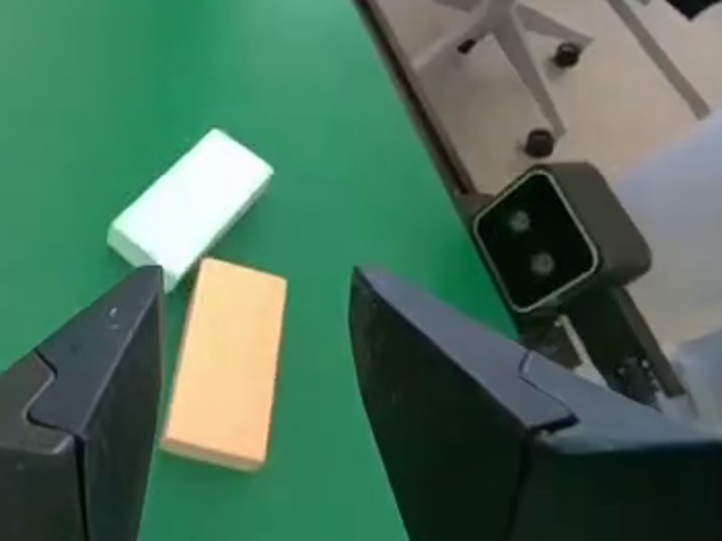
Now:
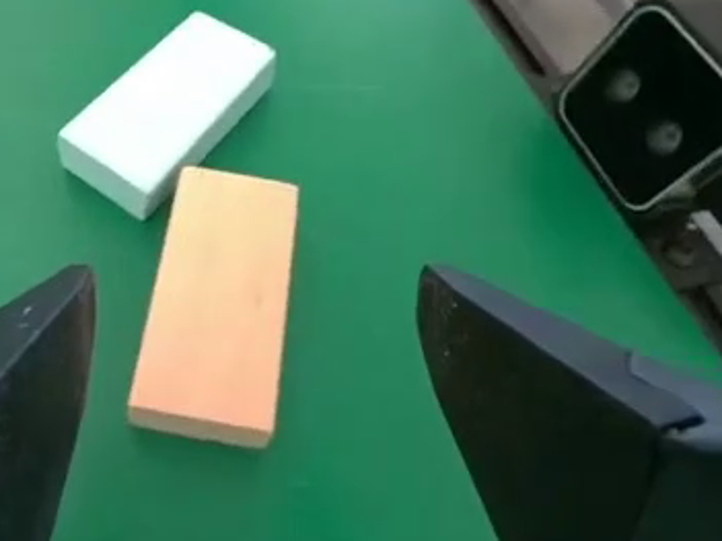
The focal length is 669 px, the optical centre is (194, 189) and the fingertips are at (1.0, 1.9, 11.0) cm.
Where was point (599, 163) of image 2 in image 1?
[498, 273]
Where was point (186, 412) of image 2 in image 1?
[204, 443]
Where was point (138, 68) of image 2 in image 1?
[170, 175]
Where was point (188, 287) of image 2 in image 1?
[207, 350]
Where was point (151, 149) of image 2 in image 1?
[180, 243]
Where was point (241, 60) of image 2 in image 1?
[248, 174]
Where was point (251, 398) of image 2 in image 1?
[249, 435]
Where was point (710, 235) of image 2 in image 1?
[568, 331]
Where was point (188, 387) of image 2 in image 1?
[206, 425]
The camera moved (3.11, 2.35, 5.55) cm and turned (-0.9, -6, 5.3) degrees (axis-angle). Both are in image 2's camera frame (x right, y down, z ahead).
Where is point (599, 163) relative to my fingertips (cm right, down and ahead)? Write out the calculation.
In image 1: (498, 273)
Lens distortion: small
Corrected for the turn = (498, 273) rotated by (0.9, 6, -5.3) degrees = (593, 233)
Disparity in y = 233 - 163 = 70 px
Pixels from centre = 233 - 189 = 44 px
Depth = (focal length * move down - pixels from centre * move ahead) / disparity = (669 * 2.35 - 44 * 5.55) / 70 = (1572.15 - 244.2) / 70 = 1327.95 / 70 = 19.0 cm
Right of the camera = (x - centre x) * depth / focal length = (599 - 194) * 19.0 / 669 = 11.5 cm
Down from the camera = (y - centre y) * depth / focal length = (163 - 189) * 19.0 / 669 = -0.7 cm
Offset = (right, down, depth) - fingertips = (11.5, -0.7, 19.0) - (1.0, 1.9, 11.0) = (10.5, -2.6, 8.0) cm
Between the fingers? no
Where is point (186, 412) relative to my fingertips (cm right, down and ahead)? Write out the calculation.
In image 1: (204, 443)
Lens distortion: small
Corrected for the turn = (204, 443) rotated by (0.9, 6, -5.3) degrees = (297, 428)
Disparity in x = 297 - 186 = 111 px
Pixels from centre = 297 - 194 = 103 px
Depth = (focal length * move right - pixels from centre * move ahead) / disparity = (669 * 3.11 - 103 * 5.55) / 111 = (2080.59 - 571.65) / 111 = 1508.94 / 111 = 13.6 cm
Right of the camera = (x - centre x) * depth / focal length = (186 - 194) * 13.6 / 669 = -0.2 cm
Down from the camera = (y - centre y) * depth / focal length = (412 - 189) * 13.6 / 669 = 4.5 cm
Offset = (right, down, depth) - fingertips = (-0.2, 4.5, 13.6) - (1.0, 1.9, 11.0) = (-1.2, 2.6, 2.6) cm
Between the fingers? no
